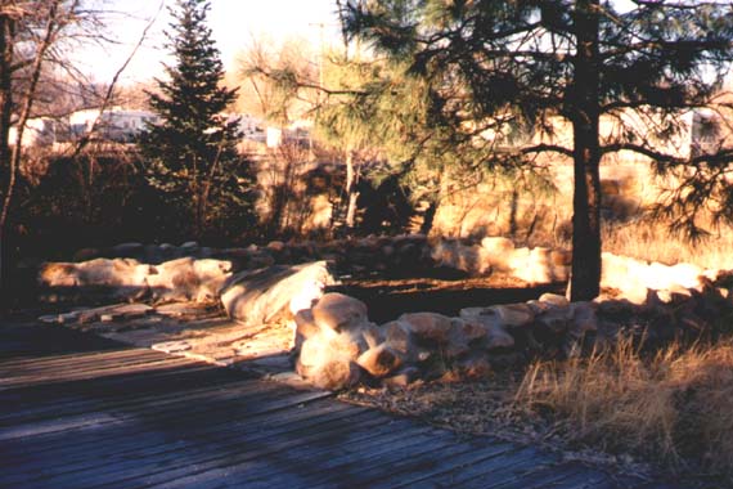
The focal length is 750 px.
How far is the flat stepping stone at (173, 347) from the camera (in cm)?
610.2
